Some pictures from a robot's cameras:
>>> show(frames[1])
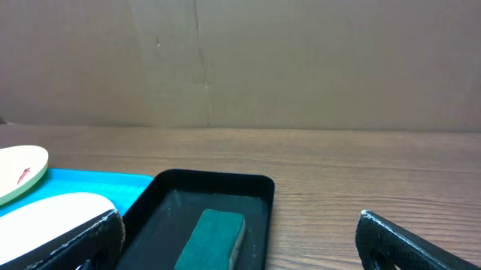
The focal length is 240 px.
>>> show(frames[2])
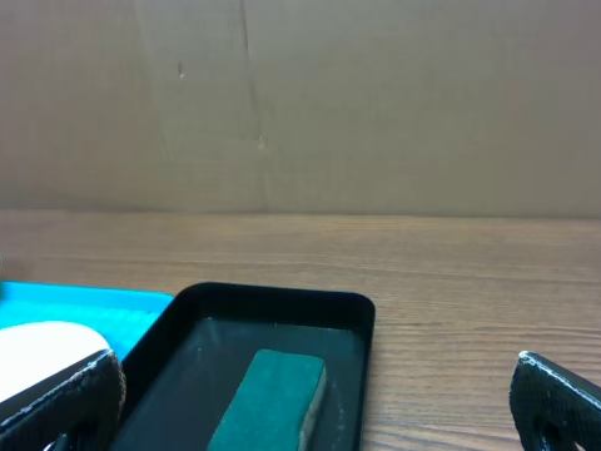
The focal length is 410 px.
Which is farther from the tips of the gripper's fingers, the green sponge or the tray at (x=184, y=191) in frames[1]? tray
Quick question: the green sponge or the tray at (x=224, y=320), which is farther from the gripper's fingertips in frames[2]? tray
